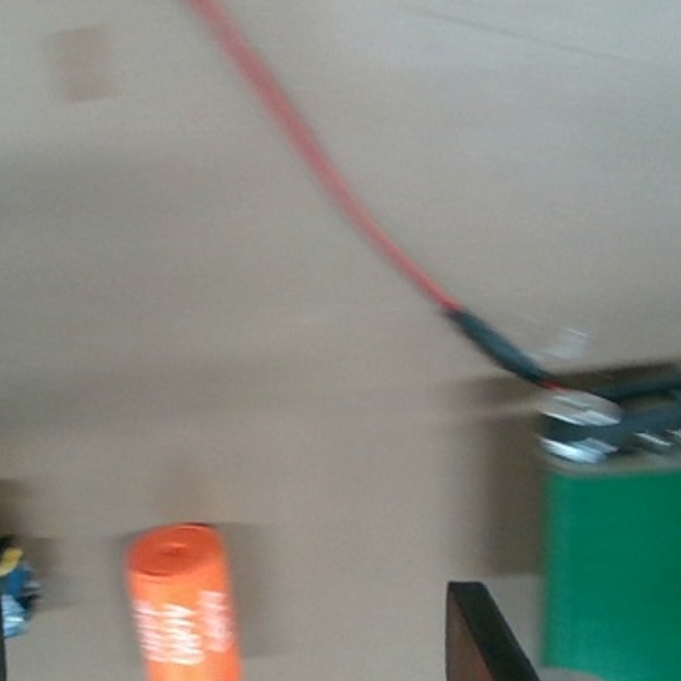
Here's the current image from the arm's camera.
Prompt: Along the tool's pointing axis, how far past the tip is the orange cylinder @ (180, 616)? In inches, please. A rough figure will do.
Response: 7

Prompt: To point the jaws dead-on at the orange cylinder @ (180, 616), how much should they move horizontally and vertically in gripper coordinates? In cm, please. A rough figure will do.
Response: 4 left, then 10 down

